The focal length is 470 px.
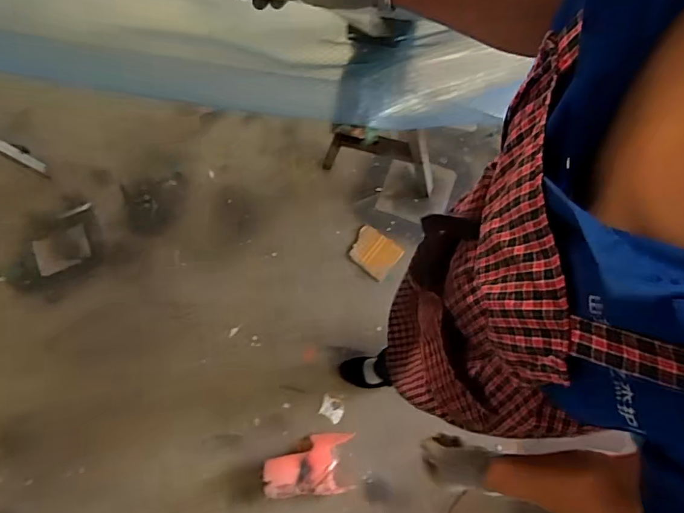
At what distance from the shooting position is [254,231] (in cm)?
153.7

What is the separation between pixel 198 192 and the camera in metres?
1.537

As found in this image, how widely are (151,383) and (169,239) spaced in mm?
439

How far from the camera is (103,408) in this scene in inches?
53.84

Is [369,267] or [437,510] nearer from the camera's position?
[437,510]

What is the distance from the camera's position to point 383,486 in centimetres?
131.4

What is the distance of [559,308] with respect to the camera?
0.905ft

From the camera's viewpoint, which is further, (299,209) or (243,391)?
(299,209)

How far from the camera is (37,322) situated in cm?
146.9

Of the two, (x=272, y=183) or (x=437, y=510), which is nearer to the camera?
(x=437, y=510)

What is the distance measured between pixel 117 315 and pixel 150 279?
16.6 centimetres

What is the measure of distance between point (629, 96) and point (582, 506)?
15.41 inches

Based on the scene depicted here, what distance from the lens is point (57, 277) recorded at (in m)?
1.528

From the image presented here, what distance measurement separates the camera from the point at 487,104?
92.9 cm

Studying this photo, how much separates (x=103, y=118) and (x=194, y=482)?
119.2 cm

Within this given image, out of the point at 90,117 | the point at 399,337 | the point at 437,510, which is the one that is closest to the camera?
the point at 399,337

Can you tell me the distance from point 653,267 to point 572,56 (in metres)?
0.154

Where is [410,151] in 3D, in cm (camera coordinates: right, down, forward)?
(19.6, -30.1, 133.8)

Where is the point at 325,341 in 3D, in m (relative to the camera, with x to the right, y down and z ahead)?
(-0.050, 0.261, 1.444)

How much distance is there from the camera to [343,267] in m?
1.524

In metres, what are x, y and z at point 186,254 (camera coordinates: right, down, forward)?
(-0.490, -0.005, 1.486)

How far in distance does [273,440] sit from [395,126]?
0.959 metres

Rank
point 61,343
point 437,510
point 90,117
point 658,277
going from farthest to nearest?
point 90,117 → point 61,343 → point 437,510 → point 658,277
